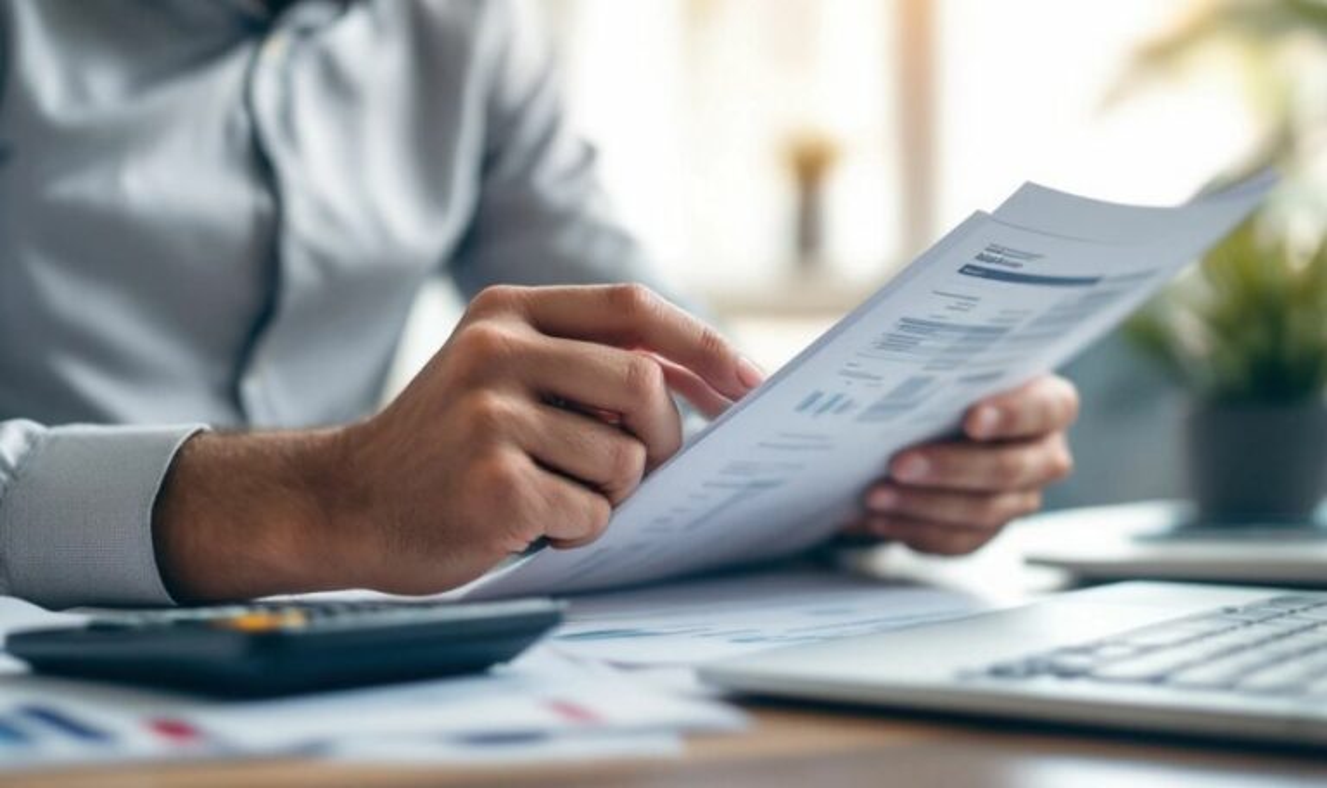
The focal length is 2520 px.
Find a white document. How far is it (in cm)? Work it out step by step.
Position in the image: (887, 384)
Opposite edges: (465, 591), (1267, 177)
Size in pixels = √((1267 − 465)² + (591 − 177)²) = 903 px
Physical size ≈ 29.0 cm
Distance = focal length × physical size ÷ size in pixels = 2520 × 29.0 ÷ 903 = 80.9 cm
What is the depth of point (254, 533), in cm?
77.9
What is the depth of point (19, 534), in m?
0.805
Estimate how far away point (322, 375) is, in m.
1.184
